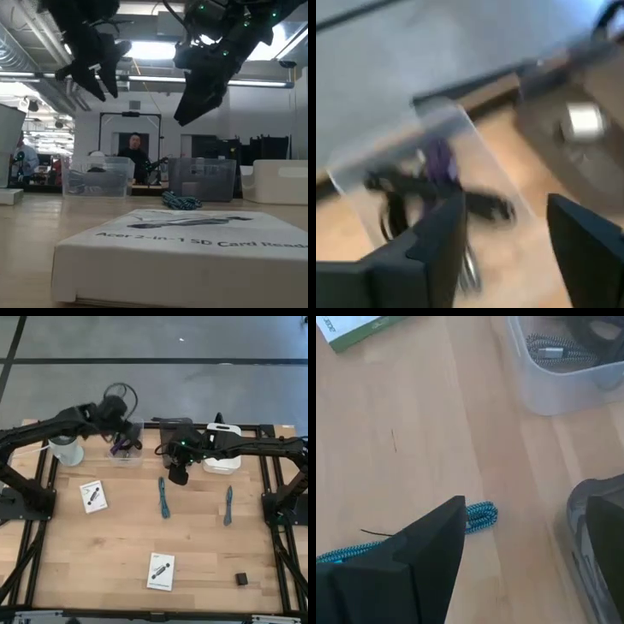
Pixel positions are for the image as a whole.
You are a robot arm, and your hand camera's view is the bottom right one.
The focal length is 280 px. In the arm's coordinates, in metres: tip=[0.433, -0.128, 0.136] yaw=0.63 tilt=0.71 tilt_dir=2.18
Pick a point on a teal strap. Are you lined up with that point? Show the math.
Teal strap: at (473, 517)
Spot straight below the gripper: (506, 548)
Offset right in the image ≈ -0.028 m
Offset up in the image ≈ 0.024 m
Image right, in the arm's axes = (cos(yaw), sin(yaw)) = (cos(0.63), sin(0.63)) = (0.808, 0.589)
Image up, in the arm's axes = (-sin(yaw), cos(yaw)) = (-0.589, 0.808)
Move = offset right × image right + offset up × image up = -0.028 × (0.808, 0.589) + 0.024 × (-0.589, 0.808) = (-0.037, 0.003) m
New position = tip + move = (0.433, -0.128) + (-0.037, 0.003) = (0.396, -0.125) m
Distance to move = √((-0.037)² + 0.003²) = 0.037 m
Lined up (within 0.02 m)? 0.037 ≥ 0.02, so no
